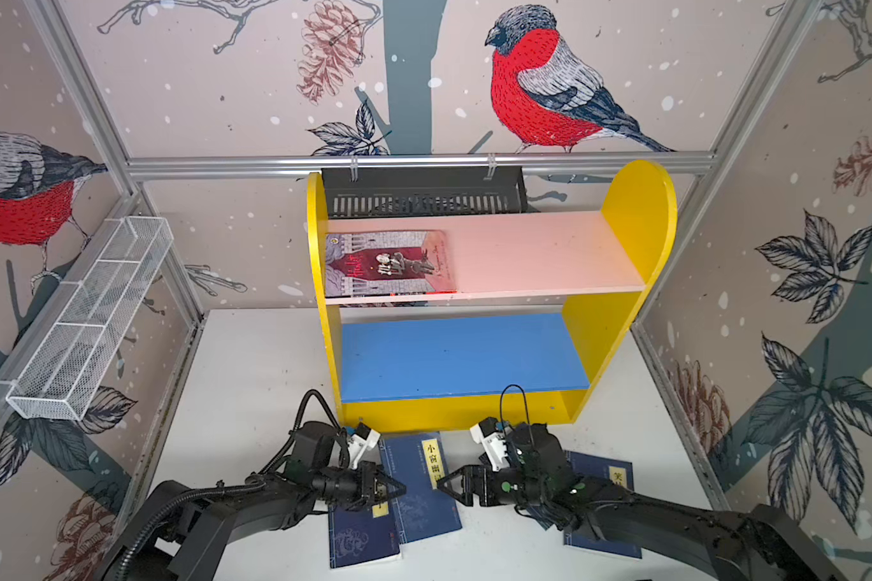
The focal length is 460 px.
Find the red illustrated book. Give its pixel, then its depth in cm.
(359, 264), 71.9 cm
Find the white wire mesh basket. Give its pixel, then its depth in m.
(113, 279), 0.857 m
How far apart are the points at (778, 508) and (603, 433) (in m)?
0.31
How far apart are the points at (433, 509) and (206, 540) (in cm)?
47.4
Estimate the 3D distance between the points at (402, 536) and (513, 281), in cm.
46.4
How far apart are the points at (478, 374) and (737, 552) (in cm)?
51.8
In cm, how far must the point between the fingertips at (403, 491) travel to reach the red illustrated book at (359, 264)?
41.2
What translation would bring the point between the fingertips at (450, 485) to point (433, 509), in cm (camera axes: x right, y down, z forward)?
-3.0, 4.5, 0.1
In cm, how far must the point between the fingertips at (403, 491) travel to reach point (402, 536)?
7.8
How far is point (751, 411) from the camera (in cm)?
86.5
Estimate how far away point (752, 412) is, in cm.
86.4
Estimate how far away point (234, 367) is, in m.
1.12
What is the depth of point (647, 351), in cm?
120.1
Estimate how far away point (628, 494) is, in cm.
60.1
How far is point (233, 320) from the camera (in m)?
1.24
